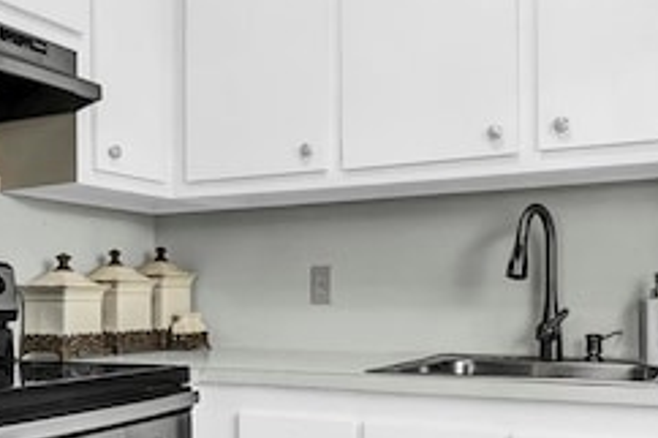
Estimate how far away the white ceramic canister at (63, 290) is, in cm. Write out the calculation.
Edges: (64, 253), (64, 338)
True size ≈ 24.1 cm
Apparent size = 338 − 253 = 85 px
Focal length ≈ 840 px
Distance = focal length × true size / apparent size = 840 × 24.1 / 85 = 238.2 cm
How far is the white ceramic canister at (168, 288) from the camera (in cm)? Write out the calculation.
Edges: (157, 247), (173, 330)
True size ≈ 27.7 cm
Apparent size = √((173 − 157)² + (330 − 247)²) = 85 px
Distance = focal length × true size / apparent size = 840 × 27.7 / 85 = 273.7 cm
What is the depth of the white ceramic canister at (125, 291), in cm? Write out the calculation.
Edges: (113, 248), (135, 333)
True size ≈ 26.6 cm
Apparent size = √((135 − 113)² + (333 − 248)²) = 88 px
Distance = focal length × true size / apparent size = 840 × 26.6 / 88 = 253.9 cm
